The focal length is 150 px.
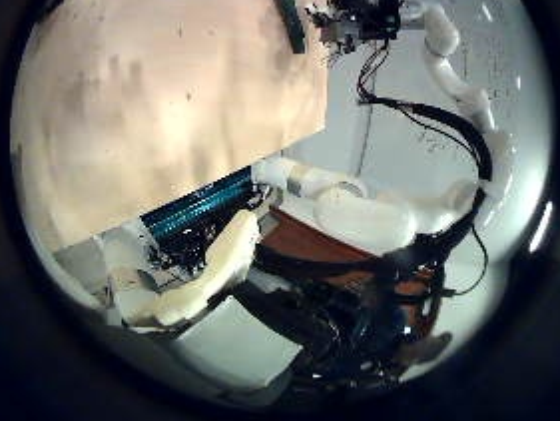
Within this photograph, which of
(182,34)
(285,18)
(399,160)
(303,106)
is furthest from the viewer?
(399,160)

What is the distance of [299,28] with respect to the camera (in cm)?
18.8

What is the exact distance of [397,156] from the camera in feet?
2.778

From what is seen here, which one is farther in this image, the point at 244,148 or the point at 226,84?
the point at 244,148

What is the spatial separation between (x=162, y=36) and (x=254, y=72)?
21.4 cm

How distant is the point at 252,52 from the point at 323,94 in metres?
0.435

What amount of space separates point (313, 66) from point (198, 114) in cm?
46.6

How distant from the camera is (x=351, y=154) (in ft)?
3.479

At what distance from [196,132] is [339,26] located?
34.4cm

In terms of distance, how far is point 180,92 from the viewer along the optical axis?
0.168 metres

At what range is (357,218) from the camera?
0.282 meters

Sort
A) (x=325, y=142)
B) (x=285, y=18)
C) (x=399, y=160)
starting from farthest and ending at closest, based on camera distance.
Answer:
(x=325, y=142) → (x=399, y=160) → (x=285, y=18)

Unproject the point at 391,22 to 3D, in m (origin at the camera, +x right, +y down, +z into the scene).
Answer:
(0.251, -0.339, 0.088)

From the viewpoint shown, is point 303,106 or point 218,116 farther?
point 303,106

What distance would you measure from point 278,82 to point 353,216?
0.377 meters

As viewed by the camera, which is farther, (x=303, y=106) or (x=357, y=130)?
(x=357, y=130)

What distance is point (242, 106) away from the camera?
0.888ft

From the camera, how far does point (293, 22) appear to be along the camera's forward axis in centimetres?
16.9

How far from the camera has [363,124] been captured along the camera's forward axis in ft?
2.799

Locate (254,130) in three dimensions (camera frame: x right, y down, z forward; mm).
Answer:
(-67, -191, 335)

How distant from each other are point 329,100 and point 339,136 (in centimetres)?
29.6

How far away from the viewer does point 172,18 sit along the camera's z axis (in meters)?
0.065

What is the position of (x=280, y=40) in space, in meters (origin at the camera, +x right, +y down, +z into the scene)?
(-0.003, -0.416, 0.215)
